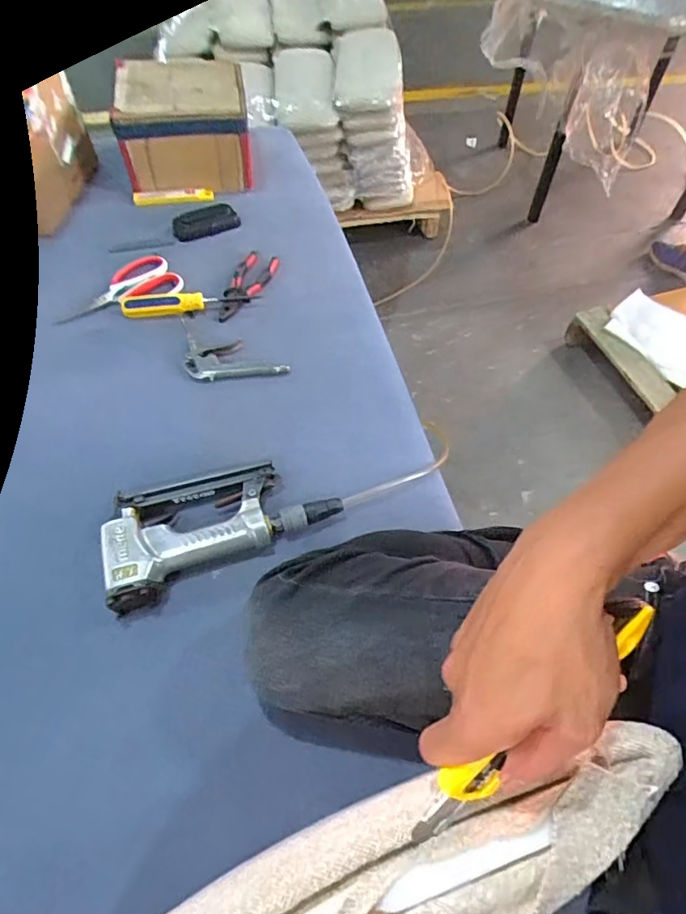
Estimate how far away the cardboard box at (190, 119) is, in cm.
95.3
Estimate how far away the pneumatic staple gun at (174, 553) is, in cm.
58.4
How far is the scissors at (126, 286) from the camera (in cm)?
79.8
